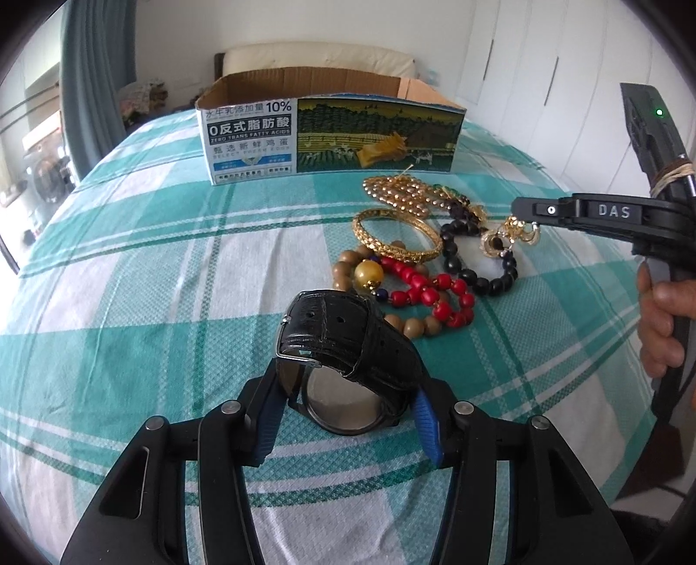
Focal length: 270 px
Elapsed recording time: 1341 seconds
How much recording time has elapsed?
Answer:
The elapsed recording time is 1341 seconds.
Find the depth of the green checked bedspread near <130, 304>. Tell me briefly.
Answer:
Roughly 0.134 meters from the viewpoint.
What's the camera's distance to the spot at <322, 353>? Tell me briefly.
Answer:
Roughly 0.080 meters.
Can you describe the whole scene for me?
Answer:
A surface covered with a teal and white checked cloth holds a pile of beaded and gold-coloured jewellery, with an open cardboard box behind it. A black gripper is in the foreground, and a hand on the right holds another black device marked DAS. White cabinet doors and a curtain are visible in the background.
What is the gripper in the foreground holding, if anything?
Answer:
A watch with a black strap
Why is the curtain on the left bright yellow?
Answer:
It isn't yellow; it's blue-grey.
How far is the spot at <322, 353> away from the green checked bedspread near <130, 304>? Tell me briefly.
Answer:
I get 0.144 meters.
